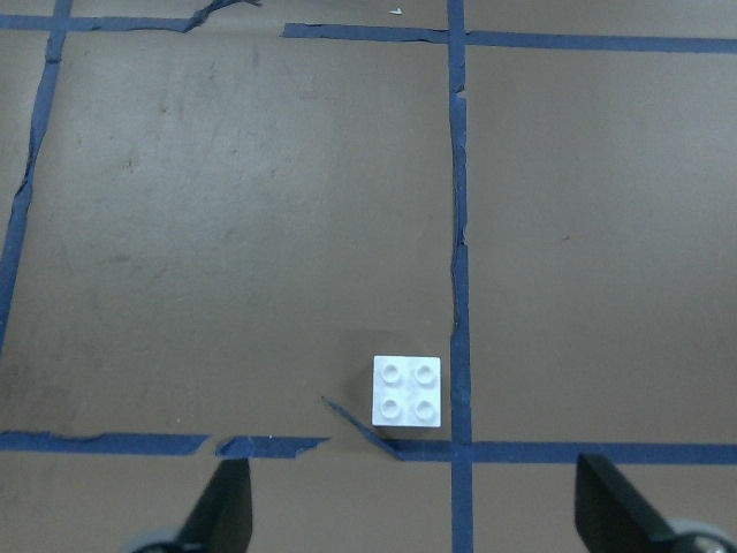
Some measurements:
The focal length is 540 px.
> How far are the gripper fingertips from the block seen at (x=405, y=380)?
about 92 millimeters
